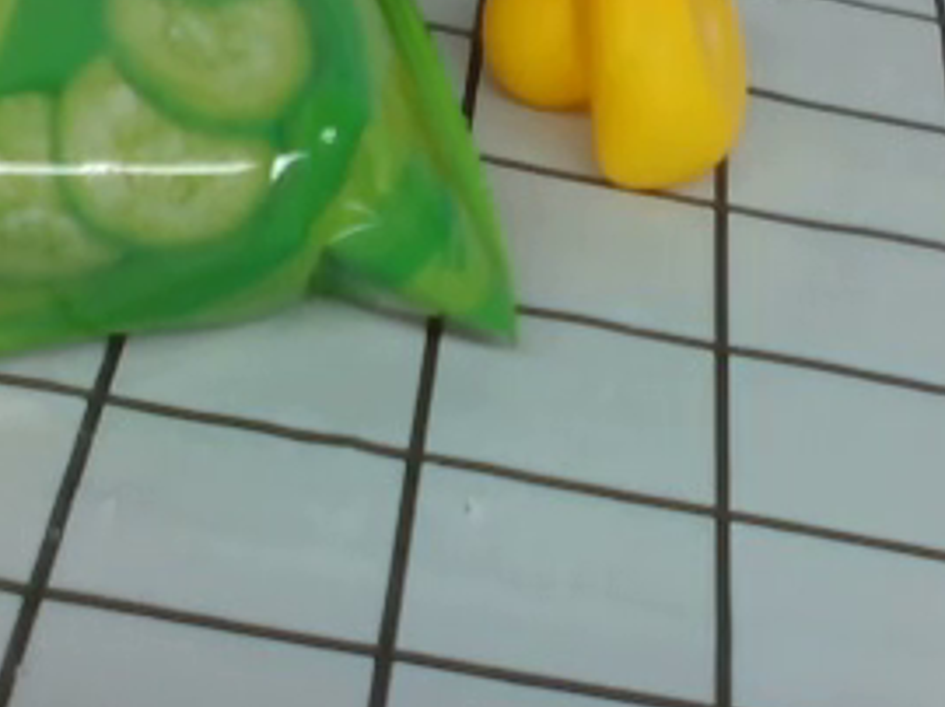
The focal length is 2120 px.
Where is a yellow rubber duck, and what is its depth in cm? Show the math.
Position in the image: (614, 22)
Endpoints: (515, 99), (737, 13)
Span in pixels = sqrt((737 - 515)**2 + (99 - 13)**2) = 238 px
Actual span ~ 4.4 cm
Depth = focal length * actual span / span in pixels = 2120 * 4.4 / 238 = 39.2 cm
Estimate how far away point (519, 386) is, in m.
0.340
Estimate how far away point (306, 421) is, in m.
0.324
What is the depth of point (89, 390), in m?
0.319
